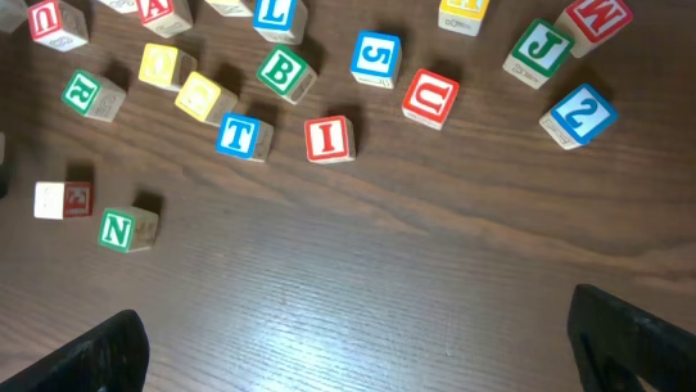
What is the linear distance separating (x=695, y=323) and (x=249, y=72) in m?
0.36

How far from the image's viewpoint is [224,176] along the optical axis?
1.116 feet

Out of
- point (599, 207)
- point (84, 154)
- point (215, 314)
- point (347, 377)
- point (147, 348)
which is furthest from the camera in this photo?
point (84, 154)

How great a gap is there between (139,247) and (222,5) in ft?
0.67

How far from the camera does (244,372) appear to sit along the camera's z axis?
33.7 cm

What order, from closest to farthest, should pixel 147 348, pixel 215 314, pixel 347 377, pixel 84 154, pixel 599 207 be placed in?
pixel 147 348 < pixel 599 207 < pixel 347 377 < pixel 215 314 < pixel 84 154

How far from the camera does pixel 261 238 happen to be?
334mm

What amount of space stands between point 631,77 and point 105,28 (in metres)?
0.42

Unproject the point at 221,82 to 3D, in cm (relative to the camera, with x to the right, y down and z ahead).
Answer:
(-10.5, -9.4, 34.0)

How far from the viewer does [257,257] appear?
33.5 cm

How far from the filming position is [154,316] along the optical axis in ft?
1.16

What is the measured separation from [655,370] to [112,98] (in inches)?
15.25

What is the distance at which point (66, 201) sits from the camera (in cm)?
34.1

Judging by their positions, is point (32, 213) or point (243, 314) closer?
point (243, 314)

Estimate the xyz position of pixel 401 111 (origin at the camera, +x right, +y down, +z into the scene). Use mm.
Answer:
(40, -64, 313)

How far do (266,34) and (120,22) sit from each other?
0.15 meters

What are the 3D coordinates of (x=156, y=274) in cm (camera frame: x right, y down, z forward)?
(-16.3, 6.6, 35.3)

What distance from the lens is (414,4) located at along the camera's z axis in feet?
1.02

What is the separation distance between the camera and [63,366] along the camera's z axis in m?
0.07

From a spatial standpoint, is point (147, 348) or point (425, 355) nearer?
point (147, 348)

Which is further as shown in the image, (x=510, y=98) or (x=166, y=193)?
(x=166, y=193)

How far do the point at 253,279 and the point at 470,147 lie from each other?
0.20 metres

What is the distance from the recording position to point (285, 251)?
0.33 metres
